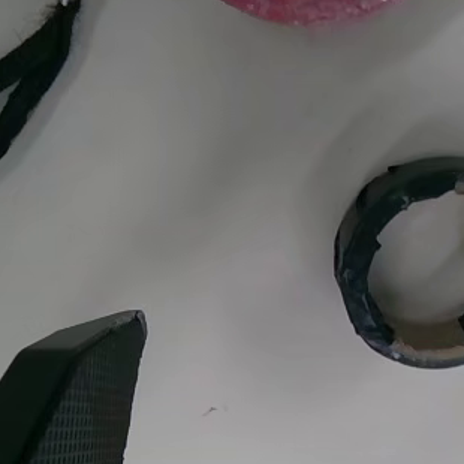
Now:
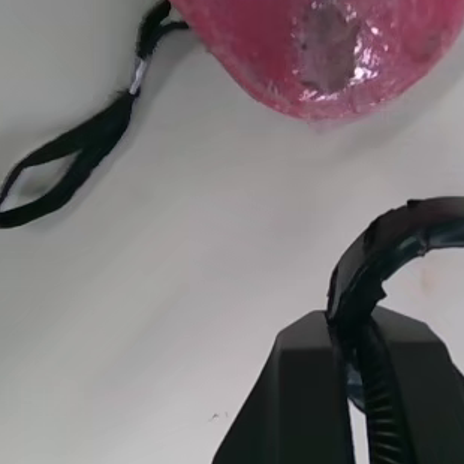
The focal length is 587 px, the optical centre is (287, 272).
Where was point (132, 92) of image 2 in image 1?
[66, 3]
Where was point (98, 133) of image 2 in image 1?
[27, 67]
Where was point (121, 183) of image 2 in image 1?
[72, 127]
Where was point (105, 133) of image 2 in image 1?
[36, 66]
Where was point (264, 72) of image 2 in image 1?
out of view
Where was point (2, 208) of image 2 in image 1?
out of view
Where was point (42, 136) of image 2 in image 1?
out of view
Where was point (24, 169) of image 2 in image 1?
out of view
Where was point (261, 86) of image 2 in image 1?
out of view
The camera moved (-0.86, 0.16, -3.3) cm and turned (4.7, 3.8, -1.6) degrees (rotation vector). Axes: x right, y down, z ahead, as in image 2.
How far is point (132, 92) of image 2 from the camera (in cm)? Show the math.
Same point in image 1: (66, 3)
Lens distortion: too large to triangulate
Depth by eye ≈ 13.7 cm
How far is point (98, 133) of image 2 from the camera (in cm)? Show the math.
Same point in image 1: (27, 67)
Lens distortion: small
Without the rotation = (27, 67) rotated by (-4.7, -3.8, 1.6) degrees = (-8, 106)
Shift in x = -8 - 98 = -106 px
Pixels from centre = -8 - 287 = -295 px
Depth = (focal length × move right - pixels from centre × move ahead) / shift = (587 × (-0.86) - (-295) × (-3.3)) / (-106) = (-504.82 - 973.5) / (-106) = -1478.32 / (-106) = 13.9 cm
